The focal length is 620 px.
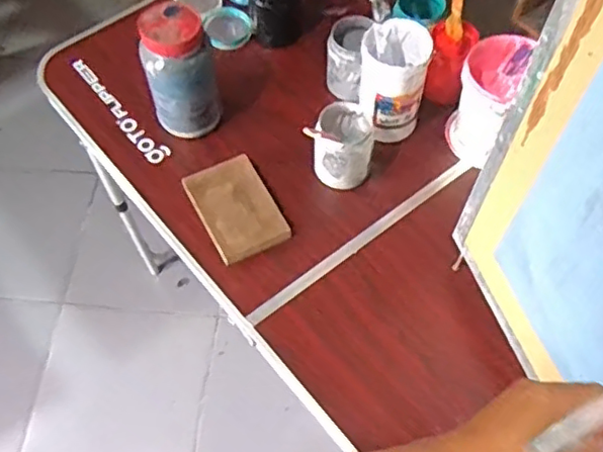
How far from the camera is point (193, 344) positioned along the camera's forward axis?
1.526 m

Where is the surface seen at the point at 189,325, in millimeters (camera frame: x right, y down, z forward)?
(-275, 254, 1545)

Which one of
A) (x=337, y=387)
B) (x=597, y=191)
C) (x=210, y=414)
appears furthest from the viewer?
(x=210, y=414)

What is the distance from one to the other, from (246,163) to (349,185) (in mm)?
156

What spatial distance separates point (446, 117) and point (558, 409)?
67.4cm

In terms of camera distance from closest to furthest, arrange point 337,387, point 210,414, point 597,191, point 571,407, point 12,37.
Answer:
1. point 571,407
2. point 597,191
3. point 337,387
4. point 210,414
5. point 12,37

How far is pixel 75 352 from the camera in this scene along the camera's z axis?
1.544m

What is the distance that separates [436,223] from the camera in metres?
0.921

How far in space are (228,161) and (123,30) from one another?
0.300m

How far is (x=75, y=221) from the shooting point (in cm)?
172.2

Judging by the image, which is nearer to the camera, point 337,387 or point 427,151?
point 337,387

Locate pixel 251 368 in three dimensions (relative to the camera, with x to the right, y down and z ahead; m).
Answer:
(-0.119, 0.352, 1.483)

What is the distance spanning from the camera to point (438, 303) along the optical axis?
827 mm

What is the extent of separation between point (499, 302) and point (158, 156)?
0.553 meters

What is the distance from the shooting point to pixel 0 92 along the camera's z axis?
1.909 m

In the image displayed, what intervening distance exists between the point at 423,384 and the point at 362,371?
0.259ft

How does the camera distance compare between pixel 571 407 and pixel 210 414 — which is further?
pixel 210 414

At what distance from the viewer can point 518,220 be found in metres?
0.660

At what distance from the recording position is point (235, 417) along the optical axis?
1456mm

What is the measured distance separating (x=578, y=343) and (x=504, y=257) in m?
0.129

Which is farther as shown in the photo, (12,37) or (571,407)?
(12,37)

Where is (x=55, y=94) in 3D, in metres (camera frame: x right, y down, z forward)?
(-0.383, -0.198, 1.035)

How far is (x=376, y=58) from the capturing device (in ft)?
3.062
